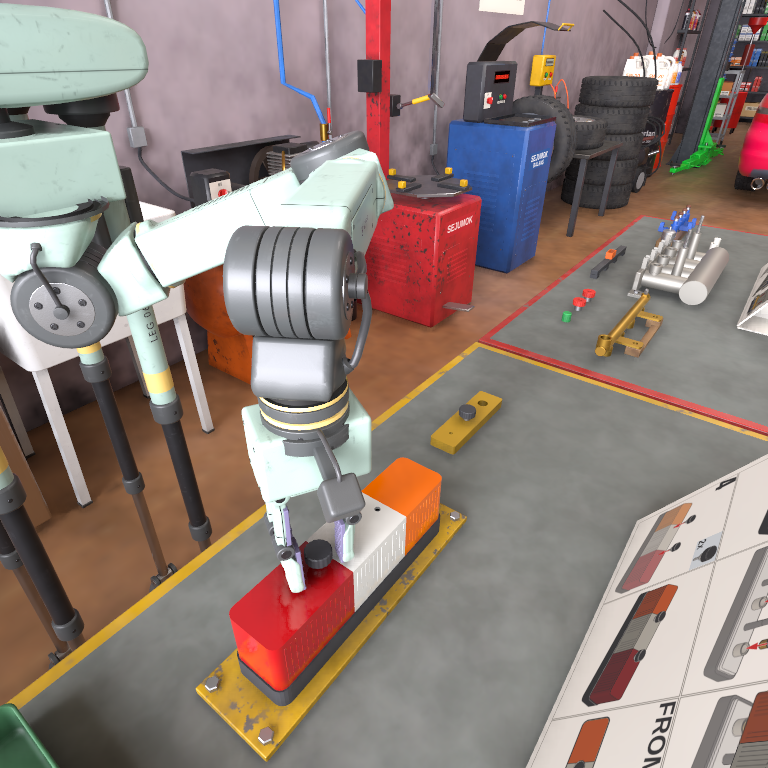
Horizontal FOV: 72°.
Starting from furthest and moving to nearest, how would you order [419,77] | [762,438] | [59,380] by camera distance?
[419,77]
[59,380]
[762,438]

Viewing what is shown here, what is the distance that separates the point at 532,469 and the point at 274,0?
7.985 feet

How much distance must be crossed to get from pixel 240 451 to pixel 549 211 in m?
4.071

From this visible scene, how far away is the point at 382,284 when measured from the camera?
295.6 cm

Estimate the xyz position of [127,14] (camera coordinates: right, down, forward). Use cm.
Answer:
(-91.7, -132.1, 189.9)

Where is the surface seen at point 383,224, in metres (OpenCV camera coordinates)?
(-0.003, -0.833, 2.775)

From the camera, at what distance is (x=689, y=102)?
924.3 centimetres

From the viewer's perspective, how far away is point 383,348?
270.1 centimetres

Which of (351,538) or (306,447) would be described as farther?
(351,538)

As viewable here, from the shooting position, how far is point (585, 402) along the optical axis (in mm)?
852

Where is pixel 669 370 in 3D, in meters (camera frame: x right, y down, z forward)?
(0.504, -0.024, 0.938)

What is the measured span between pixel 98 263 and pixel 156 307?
113.2 cm

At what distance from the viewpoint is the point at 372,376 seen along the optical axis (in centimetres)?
247.2

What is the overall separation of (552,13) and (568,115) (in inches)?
61.86

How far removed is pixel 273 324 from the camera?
31.3 centimetres

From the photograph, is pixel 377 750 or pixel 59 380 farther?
pixel 59 380

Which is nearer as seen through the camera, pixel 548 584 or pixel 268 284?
pixel 268 284

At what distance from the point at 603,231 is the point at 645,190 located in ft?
5.916

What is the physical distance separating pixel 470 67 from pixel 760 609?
3457mm

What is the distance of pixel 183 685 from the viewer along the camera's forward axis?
0.472 meters

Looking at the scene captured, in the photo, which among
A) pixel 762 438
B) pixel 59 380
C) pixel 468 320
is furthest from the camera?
pixel 468 320

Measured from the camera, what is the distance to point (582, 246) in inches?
161.47

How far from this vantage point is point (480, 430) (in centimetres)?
78.8
